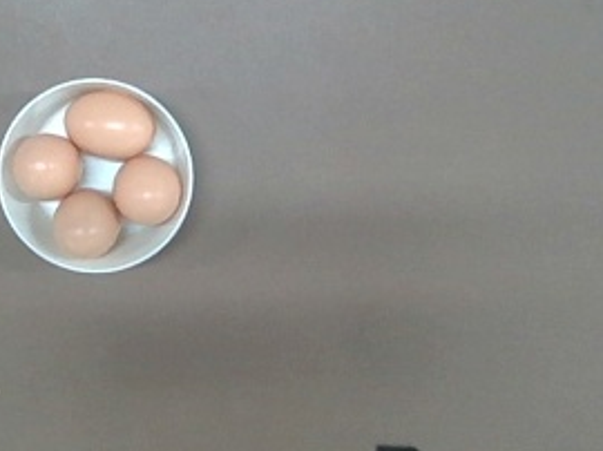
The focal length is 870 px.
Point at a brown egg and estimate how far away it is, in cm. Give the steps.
Position in the image: (48, 164)
Endpoints: (12, 167), (81, 167)
Apparent span = 81 - 12 = 69 px
Real span ≈ 4.2 cm
Distance from the camera = focal length * real span / apparent span = 870 * 4.2 / 69 = 53.0 cm
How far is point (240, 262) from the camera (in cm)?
57.4
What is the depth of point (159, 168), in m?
0.528
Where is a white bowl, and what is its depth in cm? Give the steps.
Position in the image: (41, 114)
Endpoints: (96, 79), (96, 273)
Apparent span = 273 - 79 = 194 px
Real span ≈ 12.0 cm
Distance from the camera = focal length * real span / apparent span = 870 * 12.0 / 194 = 53.8 cm
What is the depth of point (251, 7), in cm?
55.7
